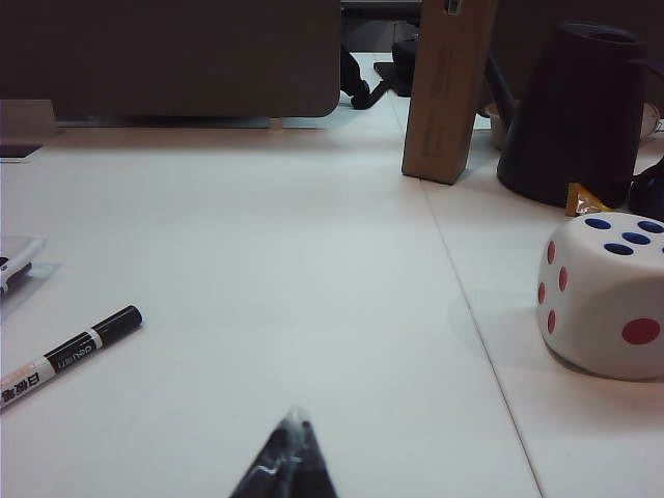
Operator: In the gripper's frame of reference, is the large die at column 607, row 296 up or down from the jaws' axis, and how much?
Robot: 3.4in down.
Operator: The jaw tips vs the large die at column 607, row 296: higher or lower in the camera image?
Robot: Lower.
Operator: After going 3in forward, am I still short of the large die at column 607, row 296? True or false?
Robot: True.
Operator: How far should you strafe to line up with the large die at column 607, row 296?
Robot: 6.4in to the right.
